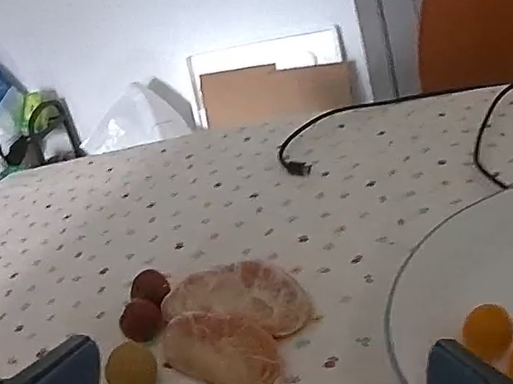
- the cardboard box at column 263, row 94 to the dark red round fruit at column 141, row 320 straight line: 147 cm
